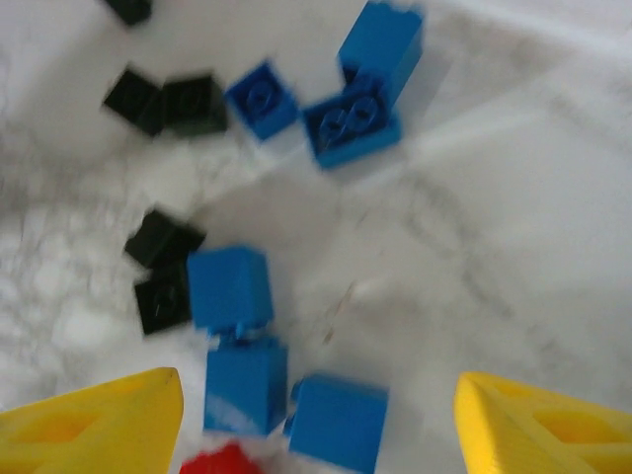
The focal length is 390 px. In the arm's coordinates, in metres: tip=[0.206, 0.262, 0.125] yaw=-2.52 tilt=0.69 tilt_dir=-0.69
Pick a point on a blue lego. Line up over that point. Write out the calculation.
Blue lego: pixel (337, 424)
Going straight down, the gripper lands at: (365, 358)
Offset right in the image ~ -0.009 m
Offset up in the image ~ -0.025 m
Image right, in the arm's axes = (cos(yaw), sin(yaw)) = (cos(-2.52), sin(-2.52)) = (-0.813, -0.582)
Image up, in the arm's axes = (-sin(yaw), cos(yaw)) = (0.582, -0.813)
Move = offset right * image right + offset up * image up = -0.009 * (-0.813, -0.582) + (-0.025) * (0.582, -0.813) = (-0.007, 0.026) m
Target = tip + move = (0.206, 0.262) + (-0.007, 0.026) = (0.199, 0.288) m
Length of the move = sqrt((-0.007)**2 + 0.026**2) = 0.027 m
Lined up before moving (within 0.02 m)? 0.027 >= 0.02, so no
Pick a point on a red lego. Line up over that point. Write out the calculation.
Red lego: pixel (229, 459)
Going straight down, the gripper lands at: (365, 358)
Offset right in the image ~ -0.063 m
Offset up in the image ~ -0.046 m
Image right, in the arm's axes = (cos(yaw), sin(yaw)) = (cos(-2.52), sin(-2.52)) = (-0.813, -0.582)
Image up, in the arm's axes = (-sin(yaw), cos(yaw)) = (0.582, -0.813)
Move = offset right * image right + offset up * image up = -0.063 * (-0.813, -0.582) + (-0.046) * (0.582, -0.813) = (0.024, 0.074) m
Target = tip + move = (0.206, 0.262) + (0.024, 0.074) = (0.230, 0.336) m
Length of the move = sqrt(0.024**2 + 0.074**2) = 0.078 m
Lined up before moving (within 0.02 m)? 0.078 >= 0.02, so no
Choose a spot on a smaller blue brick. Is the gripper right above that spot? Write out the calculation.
Smaller blue brick: pixel (264, 104)
Going straight down, the gripper lands at: (365, 358)
Offset right in the image ~ -0.050 m
Offset up in the image ~ 0.138 m
Image right, in the arm's axes = (cos(yaw), sin(yaw)) = (cos(-2.52), sin(-2.52)) = (-0.813, -0.582)
Image up, in the arm's axes = (-sin(yaw), cos(yaw)) = (0.582, -0.813)
Move = offset right * image right + offset up * image up = -0.050 * (-0.813, -0.582) + 0.138 * (0.582, -0.813) = (0.121, -0.083) m
Target = tip + move = (0.206, 0.262) + (0.121, -0.083) = (0.327, 0.179) m
Length of the move = sqrt(0.121**2 + (-0.083)**2) = 0.147 m
Lined up (within 0.02 m)? 0.147 >= 0.02, so no
